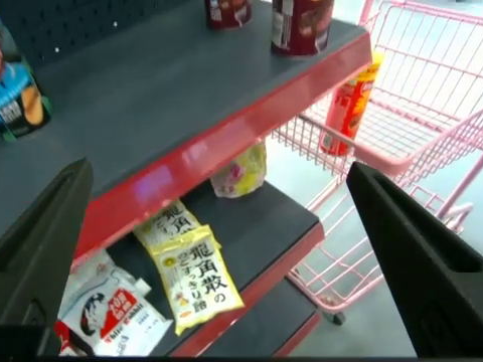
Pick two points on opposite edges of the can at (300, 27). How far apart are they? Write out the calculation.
True span: about 6.3 cm
Endpoints: (272, 27), (328, 27)
Apparent span = 328 - 272 = 56 px
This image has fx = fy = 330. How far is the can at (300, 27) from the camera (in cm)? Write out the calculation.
Depth = focal length * true span / apparent span = 330 * 6.3 / 56 = 37.1 cm
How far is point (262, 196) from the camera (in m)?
0.795
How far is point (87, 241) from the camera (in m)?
0.280
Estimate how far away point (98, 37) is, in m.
0.514
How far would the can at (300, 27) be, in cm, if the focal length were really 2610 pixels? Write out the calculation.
Depth = focal length * true span / apparent span = 2610 * 6.3 / 56 = 293.6 cm
